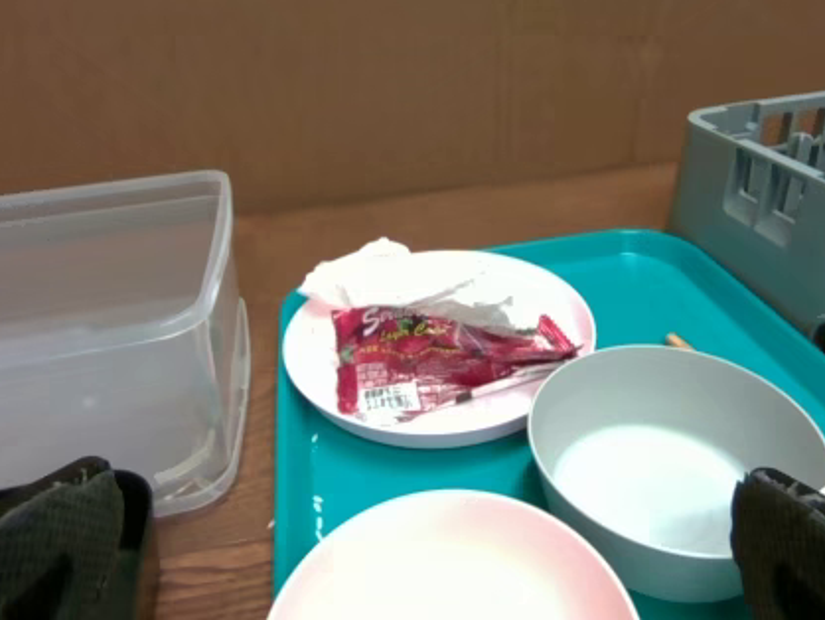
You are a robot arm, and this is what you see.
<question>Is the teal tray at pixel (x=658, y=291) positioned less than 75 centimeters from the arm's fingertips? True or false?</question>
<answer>True.</answer>
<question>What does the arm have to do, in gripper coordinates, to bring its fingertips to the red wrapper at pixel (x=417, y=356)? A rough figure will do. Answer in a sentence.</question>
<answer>In gripper coordinates, the offset from the fingertips to the red wrapper at pixel (x=417, y=356) is 1 centimeter to the left, 12 centimeters down and 22 centimeters forward.</answer>
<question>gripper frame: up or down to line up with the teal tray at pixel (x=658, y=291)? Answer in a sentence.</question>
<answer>To aim directly at the teal tray at pixel (x=658, y=291), the end effector must shift, in its own frame, down.</answer>
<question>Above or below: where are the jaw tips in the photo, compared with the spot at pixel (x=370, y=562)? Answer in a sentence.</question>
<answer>The jaw tips appear above the spot at pixel (x=370, y=562) in the photo.</answer>
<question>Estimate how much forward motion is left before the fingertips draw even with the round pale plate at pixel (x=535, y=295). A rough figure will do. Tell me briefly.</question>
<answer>30 centimeters along the approach axis.</answer>
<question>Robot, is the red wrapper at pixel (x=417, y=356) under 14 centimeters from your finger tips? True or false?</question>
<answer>False.</answer>
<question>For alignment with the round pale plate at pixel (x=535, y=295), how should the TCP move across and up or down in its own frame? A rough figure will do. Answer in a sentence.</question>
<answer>Move 7 centimeters to the right and 13 centimeters down.</answer>
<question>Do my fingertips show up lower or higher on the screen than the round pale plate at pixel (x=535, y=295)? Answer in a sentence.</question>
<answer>In the photo, the fingertips appear lower than the round pale plate at pixel (x=535, y=295).</answer>
